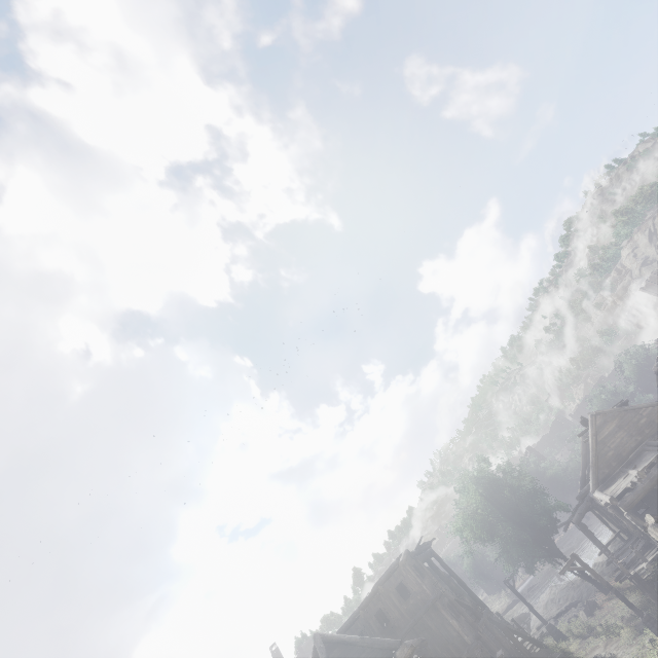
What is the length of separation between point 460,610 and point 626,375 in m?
61.0

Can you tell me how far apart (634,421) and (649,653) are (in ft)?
40.6

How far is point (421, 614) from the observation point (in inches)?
833

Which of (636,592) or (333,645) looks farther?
(636,592)

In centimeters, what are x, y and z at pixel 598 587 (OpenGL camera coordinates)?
(2210, -2117, -2694)

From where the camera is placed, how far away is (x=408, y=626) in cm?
2125

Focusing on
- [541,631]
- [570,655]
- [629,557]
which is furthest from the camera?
[541,631]

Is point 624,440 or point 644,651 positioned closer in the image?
point 644,651

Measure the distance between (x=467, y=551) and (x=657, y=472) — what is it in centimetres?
1631

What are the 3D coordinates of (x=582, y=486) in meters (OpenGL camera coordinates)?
(22.21, -13.83, -28.83)

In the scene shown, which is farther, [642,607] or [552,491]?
[552,491]

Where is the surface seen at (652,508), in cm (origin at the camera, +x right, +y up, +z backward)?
(1940, -1076, -1973)

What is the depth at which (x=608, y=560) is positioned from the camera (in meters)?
22.9

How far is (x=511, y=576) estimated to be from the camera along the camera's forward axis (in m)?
27.8

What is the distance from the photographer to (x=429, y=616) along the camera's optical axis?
21.0 metres

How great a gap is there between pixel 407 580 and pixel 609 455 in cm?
1591

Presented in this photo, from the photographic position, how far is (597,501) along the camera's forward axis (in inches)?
898

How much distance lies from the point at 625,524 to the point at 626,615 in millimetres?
6403

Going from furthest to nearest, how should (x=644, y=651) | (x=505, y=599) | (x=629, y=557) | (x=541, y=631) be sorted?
(x=505, y=599) → (x=541, y=631) → (x=629, y=557) → (x=644, y=651)

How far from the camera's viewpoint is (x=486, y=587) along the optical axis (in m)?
68.4

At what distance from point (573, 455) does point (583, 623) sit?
46.0 m

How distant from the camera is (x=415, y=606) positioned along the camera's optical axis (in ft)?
70.7

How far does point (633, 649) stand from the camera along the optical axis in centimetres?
1811
